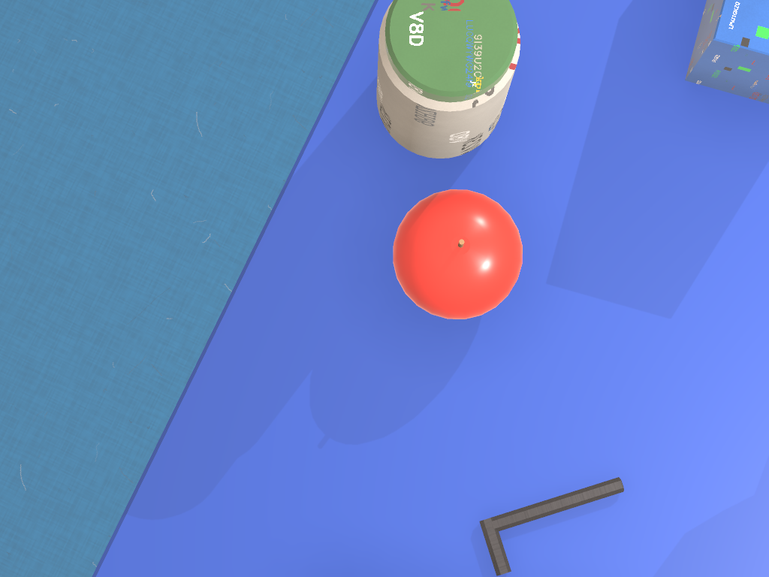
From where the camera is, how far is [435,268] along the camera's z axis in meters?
0.967

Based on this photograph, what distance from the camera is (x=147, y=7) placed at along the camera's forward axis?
1853mm

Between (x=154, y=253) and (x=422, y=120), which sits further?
(x=154, y=253)

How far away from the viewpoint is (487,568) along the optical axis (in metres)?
1.003

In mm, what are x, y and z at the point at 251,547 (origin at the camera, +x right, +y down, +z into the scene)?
(-66, 128, 1003)

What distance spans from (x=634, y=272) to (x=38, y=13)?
969mm

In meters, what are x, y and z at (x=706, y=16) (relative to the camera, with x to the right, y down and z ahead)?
(0.162, -0.136, 1.019)

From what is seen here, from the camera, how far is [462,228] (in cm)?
96.7

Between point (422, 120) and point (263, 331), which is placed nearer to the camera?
point (422, 120)

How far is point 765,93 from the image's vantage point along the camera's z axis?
40.10 inches

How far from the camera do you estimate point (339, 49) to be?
185.0 cm

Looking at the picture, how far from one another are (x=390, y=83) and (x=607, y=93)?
0.157 metres

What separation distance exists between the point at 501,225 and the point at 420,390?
0.322 ft

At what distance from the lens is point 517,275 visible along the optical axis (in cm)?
98.5

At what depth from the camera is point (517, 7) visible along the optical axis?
3.416ft

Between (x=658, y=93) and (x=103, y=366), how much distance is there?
2.895ft
